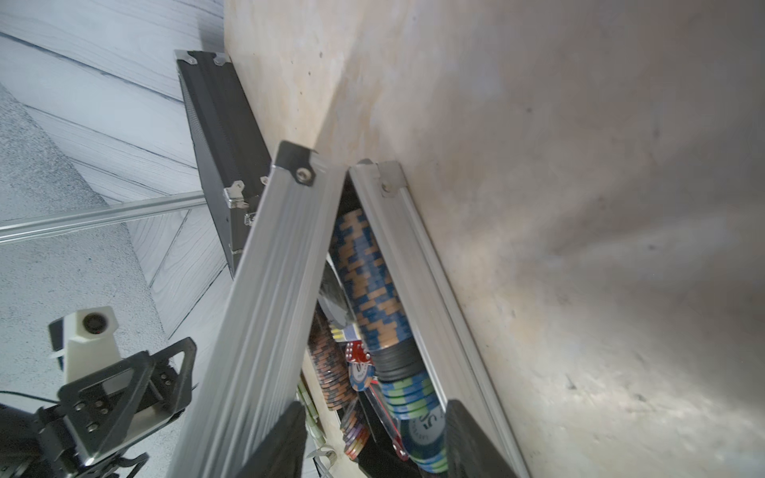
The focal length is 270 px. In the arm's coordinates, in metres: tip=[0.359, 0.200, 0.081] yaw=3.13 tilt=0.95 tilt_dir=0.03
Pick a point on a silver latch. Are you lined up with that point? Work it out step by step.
Silver latch: at (232, 193)
Going straight down, the gripper lands at: (496, 318)
Error right in the picture ≈ -0.274 m
Error up in the picture ≈ -0.001 m
Picture right, in the arm's axes = (cos(yaw), sin(yaw)) = (cos(3.13), sin(3.13)) = (-1.000, 0.012)
Picture up, in the arm's axes = (-sin(yaw), cos(yaw)) = (-0.012, -1.000)
Move = error right * picture right + error up * picture up = -0.274 * (-1.000, 0.012) + (-0.001) * (-0.012, -1.000) = (0.274, -0.002) m
Target = tip + move = (0.359, 0.200) + (0.274, -0.002) = (0.633, 0.198) m
Distance to move = sqrt(0.274^2 + (-0.002)^2) = 0.274 m
Lined up (within 0.02 m)? 0.274 >= 0.02, so no
